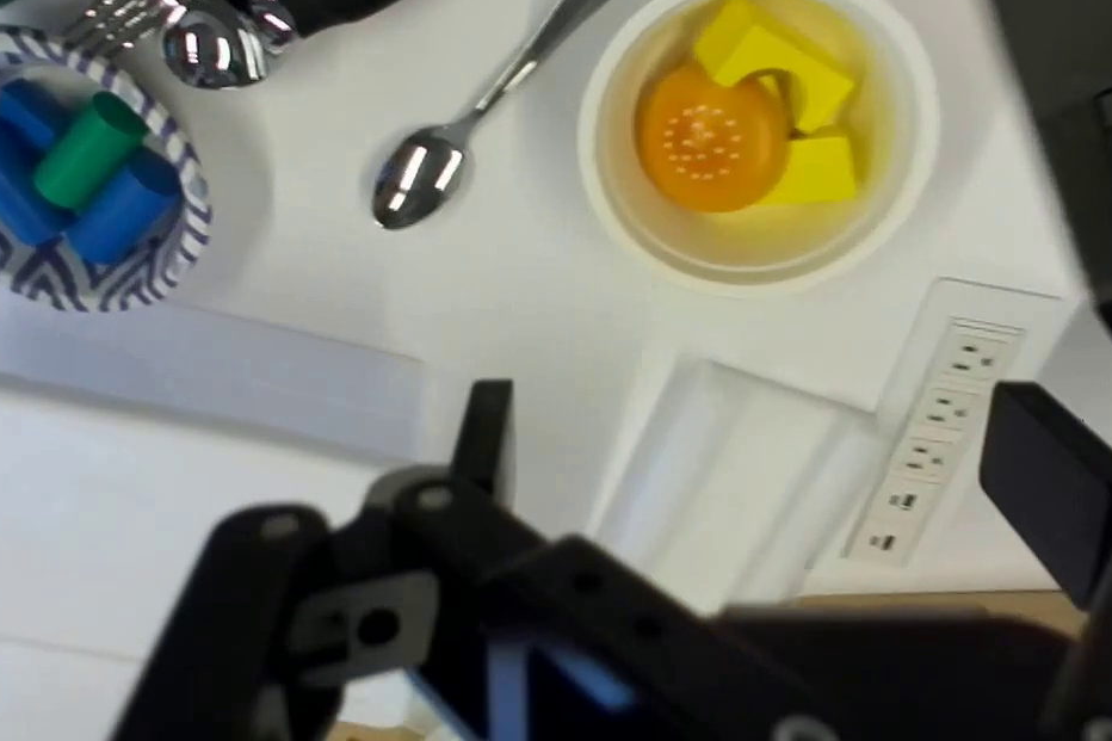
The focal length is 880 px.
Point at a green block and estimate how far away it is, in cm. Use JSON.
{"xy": [91, 150], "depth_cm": 42.7}
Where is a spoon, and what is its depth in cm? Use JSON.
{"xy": [498, 92], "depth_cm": 43.3}
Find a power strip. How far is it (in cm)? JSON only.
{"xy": [926, 443], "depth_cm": 55.9}
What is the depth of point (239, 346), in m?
0.532
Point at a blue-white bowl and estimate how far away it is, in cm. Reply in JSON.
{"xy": [56, 272], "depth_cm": 46.7}
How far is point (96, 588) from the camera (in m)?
0.467
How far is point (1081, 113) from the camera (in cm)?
43.7
